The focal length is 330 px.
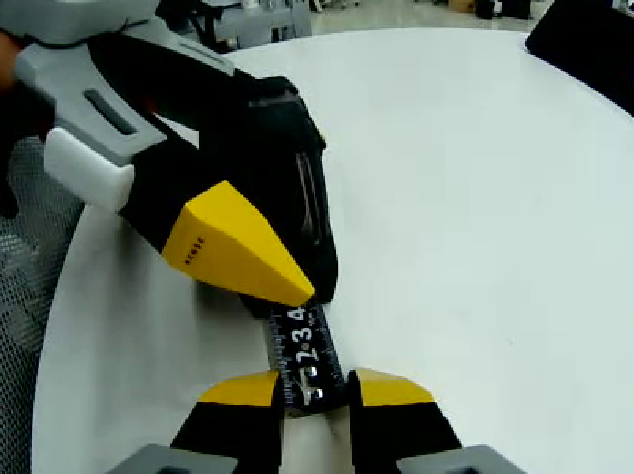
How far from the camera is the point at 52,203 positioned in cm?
19.9

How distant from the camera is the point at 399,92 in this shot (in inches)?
11.20

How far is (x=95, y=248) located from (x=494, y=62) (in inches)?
18.25

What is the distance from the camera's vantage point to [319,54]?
37.4cm

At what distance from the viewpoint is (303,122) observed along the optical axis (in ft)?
0.36

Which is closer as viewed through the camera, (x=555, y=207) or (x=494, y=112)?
(x=555, y=207)

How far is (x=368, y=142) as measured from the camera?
23.2 cm

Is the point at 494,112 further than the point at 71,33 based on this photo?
Yes

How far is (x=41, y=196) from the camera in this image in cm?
19.0

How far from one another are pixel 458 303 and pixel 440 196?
7.3cm

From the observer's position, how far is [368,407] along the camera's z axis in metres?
0.08

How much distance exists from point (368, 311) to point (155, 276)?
0.11 metres

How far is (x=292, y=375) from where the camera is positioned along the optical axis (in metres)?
0.12

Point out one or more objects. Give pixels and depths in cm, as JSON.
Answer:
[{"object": "case", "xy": [276, 189], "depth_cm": 11.5}, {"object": "numbered blade", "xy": [303, 355], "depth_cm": 12.2}]

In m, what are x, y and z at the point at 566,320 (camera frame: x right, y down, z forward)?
(0.122, 0.043, 0.127)

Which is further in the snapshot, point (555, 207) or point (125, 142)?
point (555, 207)

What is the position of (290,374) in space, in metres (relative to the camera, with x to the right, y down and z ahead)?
(-0.009, 0.051, 0.118)

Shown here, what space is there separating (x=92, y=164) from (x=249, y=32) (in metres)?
0.95
